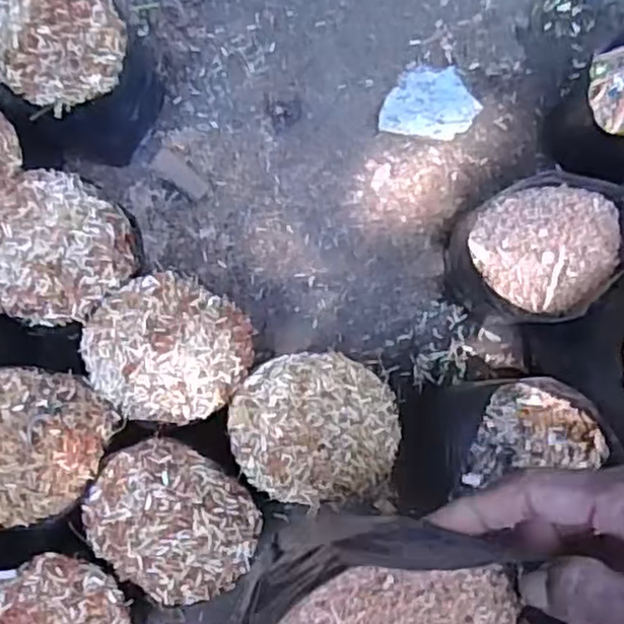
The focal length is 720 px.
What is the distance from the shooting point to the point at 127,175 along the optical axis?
526 mm

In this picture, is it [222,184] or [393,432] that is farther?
[222,184]

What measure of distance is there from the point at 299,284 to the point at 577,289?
18.9 centimetres

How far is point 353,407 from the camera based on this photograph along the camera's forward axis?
0.419 m

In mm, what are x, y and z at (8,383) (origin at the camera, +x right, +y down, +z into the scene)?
(-182, 42, 420)

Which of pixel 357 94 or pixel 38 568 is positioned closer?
pixel 38 568

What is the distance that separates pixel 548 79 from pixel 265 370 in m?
0.332

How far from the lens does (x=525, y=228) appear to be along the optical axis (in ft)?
1.541

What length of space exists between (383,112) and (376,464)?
0.911 feet

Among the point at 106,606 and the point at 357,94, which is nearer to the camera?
the point at 106,606

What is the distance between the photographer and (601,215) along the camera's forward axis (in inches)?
18.48

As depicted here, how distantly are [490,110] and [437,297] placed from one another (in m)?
0.153

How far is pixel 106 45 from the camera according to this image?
429mm

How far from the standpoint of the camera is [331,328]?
53.0 centimetres

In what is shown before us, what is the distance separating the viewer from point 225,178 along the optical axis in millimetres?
541

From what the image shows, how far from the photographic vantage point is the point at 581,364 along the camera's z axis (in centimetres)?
45.0

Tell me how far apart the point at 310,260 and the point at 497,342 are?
0.148 metres

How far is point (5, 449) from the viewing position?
405 mm

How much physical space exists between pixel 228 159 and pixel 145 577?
303mm

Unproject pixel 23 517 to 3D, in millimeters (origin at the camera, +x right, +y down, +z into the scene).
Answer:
(-166, 119, 402)

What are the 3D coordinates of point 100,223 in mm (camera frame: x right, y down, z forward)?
(-126, -53, 424)
